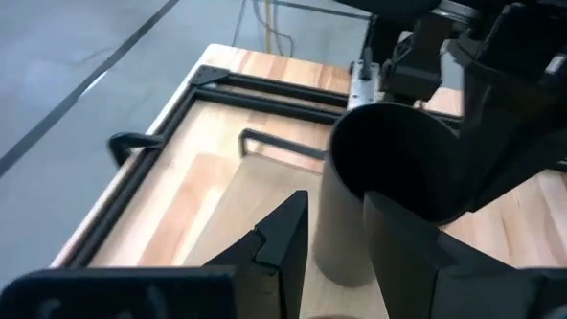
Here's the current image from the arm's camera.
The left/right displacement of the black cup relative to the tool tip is 0.039 m right.
